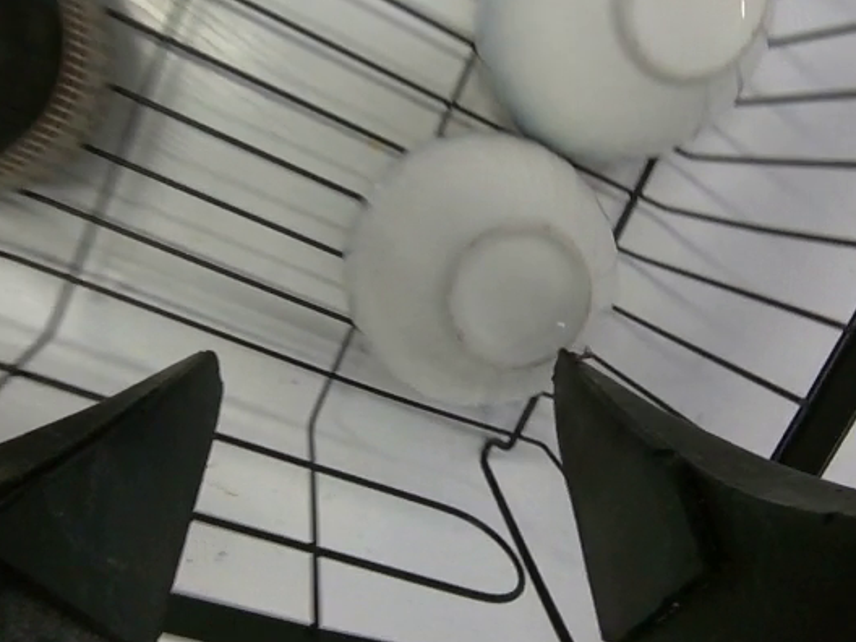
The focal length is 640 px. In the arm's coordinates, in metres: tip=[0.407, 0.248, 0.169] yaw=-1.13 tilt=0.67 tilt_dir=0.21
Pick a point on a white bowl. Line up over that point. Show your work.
White bowl: pixel (482, 253)
Spot straight below the gripper: (346, 267)
Error right in the picture ≈ 0.046 m
Error up in the picture ≈ 0.013 m
Picture right, in the arm's axes = (cos(yaw), sin(yaw)) = (cos(-1.13), sin(-1.13)) = (0.427, -0.904)
Picture up, in the arm's axes = (-sin(yaw), cos(yaw)) = (0.904, 0.427)
Move = error right · picture right + error up · picture up = 0.046 · (0.427, -0.904) + 0.013 · (0.904, 0.427) = (0.031, -0.036) m
Goal = tip + move = (0.407, 0.248) + (0.031, -0.036) = (0.438, 0.212) m
Length of the move = √(0.031² + (-0.036)²) = 0.048 m
Lined up before moving (within 0.02 m)? 0.048 ≥ 0.02, so no
